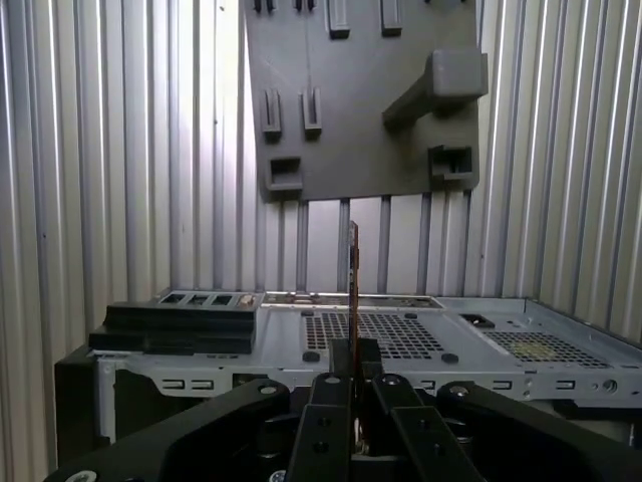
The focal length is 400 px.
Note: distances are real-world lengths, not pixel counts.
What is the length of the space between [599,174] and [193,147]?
388mm

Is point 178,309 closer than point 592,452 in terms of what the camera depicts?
No

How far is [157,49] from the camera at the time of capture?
0.343 m

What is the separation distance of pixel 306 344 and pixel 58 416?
13.8cm

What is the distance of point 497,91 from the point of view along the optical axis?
0.368 meters

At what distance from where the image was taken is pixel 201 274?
0.369m

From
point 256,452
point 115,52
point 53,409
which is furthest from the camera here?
point 53,409

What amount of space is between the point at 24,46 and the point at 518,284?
0.498m

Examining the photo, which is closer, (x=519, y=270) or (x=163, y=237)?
(x=163, y=237)

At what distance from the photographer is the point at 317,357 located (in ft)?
0.742

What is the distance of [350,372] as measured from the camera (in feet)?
0.429

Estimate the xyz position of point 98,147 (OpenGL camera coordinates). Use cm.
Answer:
(-19.8, 8.7, -34.9)

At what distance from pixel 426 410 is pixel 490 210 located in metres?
0.320

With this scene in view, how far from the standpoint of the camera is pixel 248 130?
1.170 feet

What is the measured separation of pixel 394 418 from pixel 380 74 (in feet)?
1.057

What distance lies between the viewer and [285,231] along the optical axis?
1.211 ft

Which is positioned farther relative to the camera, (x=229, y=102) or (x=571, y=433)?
(x=229, y=102)

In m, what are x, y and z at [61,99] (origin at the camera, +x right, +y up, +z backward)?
(-0.227, 0.127, -0.342)

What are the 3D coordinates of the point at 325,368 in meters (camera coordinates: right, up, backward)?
(0.002, -0.066, -0.215)

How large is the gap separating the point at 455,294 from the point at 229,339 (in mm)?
246

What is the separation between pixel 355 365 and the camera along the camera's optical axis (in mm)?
143

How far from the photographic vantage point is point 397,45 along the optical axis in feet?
1.147

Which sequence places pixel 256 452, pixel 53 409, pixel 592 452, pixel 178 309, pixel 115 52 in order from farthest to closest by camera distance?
pixel 53 409, pixel 115 52, pixel 178 309, pixel 256 452, pixel 592 452
